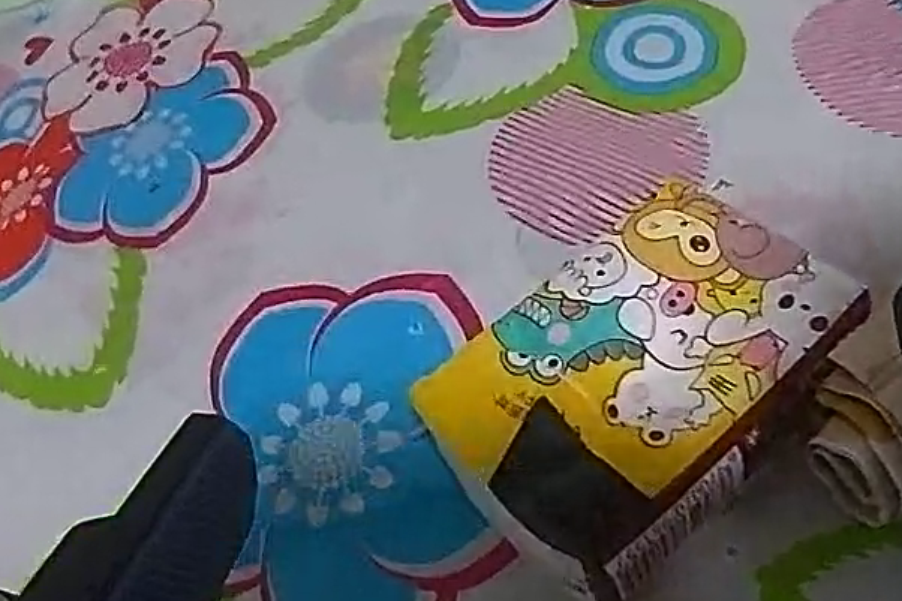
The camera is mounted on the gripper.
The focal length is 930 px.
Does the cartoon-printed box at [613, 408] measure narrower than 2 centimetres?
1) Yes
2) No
2) No
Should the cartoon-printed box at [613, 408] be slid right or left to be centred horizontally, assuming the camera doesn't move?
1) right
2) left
2) left
